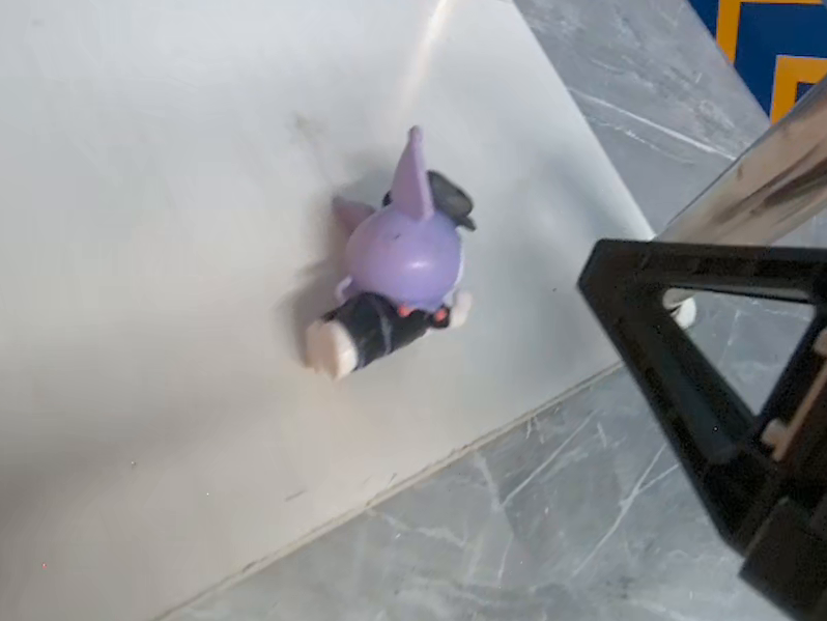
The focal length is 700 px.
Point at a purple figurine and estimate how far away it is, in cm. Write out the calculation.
Position in the image: (403, 297)
Endpoints: (347, 241), (458, 285)
Size in the image = √((458 - 347)² + (285 - 241)²) = 119 px
True size ≈ 3.2 cm
Distance = focal length · true size / size in the image = 700 · 3.2 / 119 = 18.8 cm
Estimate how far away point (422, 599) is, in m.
0.249
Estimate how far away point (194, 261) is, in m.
0.191
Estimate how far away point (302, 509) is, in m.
0.176
